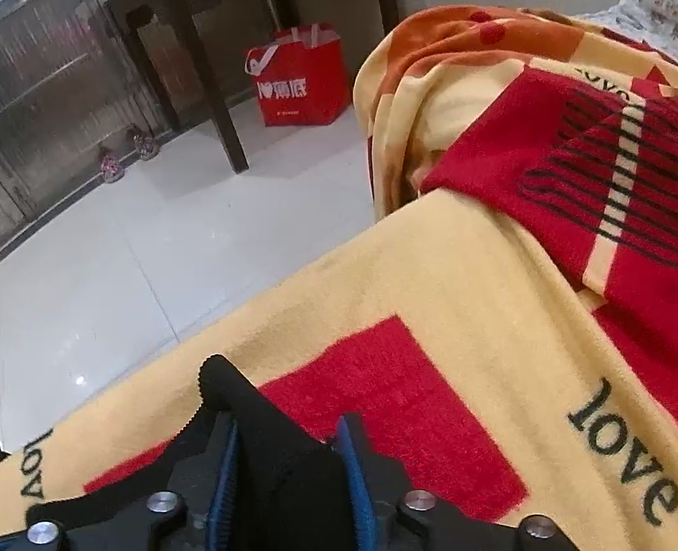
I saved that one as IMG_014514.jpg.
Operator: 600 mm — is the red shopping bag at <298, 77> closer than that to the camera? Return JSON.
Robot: {"result": false}
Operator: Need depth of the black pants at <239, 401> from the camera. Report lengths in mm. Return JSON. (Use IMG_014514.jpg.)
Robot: {"result_mm": 117}
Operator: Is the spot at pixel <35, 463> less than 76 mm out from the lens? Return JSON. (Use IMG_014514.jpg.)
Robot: {"result": false}
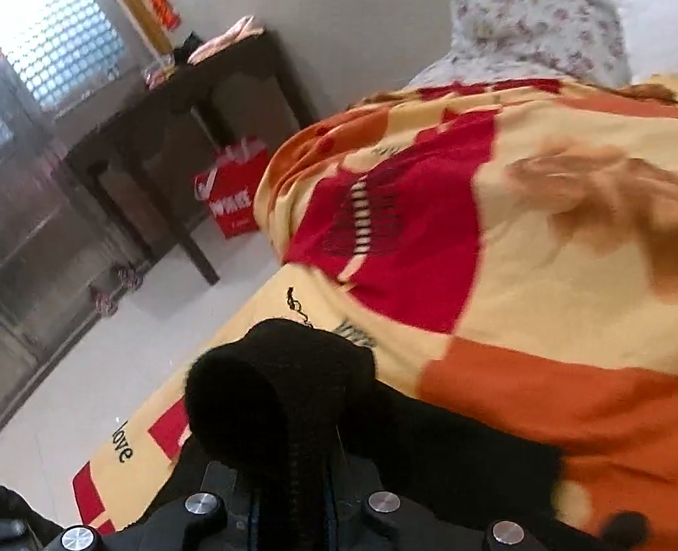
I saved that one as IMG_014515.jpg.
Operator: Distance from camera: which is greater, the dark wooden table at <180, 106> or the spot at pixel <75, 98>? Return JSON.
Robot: {"result": "spot at pixel <75, 98>"}
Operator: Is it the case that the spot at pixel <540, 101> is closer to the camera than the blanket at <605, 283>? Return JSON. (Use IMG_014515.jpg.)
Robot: {"result": false}
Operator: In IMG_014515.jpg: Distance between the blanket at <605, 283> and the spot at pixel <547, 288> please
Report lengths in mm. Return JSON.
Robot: {"result_mm": 43}
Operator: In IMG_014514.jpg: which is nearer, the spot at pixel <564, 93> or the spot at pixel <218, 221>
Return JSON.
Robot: {"result": "spot at pixel <564, 93>"}
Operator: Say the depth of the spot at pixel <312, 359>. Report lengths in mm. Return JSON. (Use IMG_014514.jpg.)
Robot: {"result_mm": 147}
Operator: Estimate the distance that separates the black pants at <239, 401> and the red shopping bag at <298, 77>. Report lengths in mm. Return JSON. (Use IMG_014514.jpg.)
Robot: {"result_mm": 1423}
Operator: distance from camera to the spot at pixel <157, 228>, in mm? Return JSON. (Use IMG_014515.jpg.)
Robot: {"result_mm": 2098}
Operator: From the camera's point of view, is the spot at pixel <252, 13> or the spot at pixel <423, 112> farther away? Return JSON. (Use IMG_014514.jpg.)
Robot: {"result": "spot at pixel <252, 13>"}
